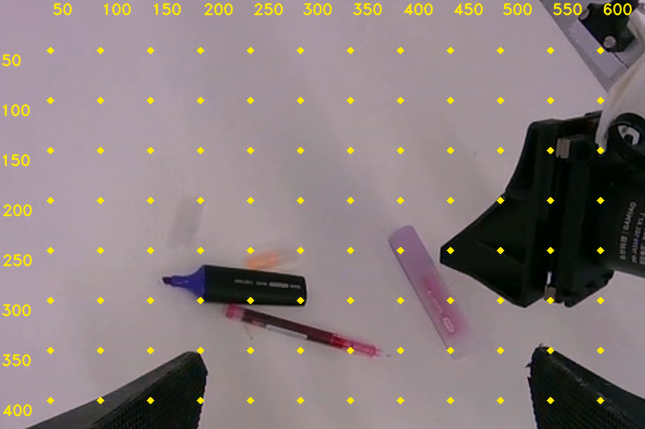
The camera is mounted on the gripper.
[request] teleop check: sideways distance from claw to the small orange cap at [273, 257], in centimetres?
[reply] Left: 7.1 cm.
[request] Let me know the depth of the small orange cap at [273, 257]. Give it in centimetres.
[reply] 42.0 cm.
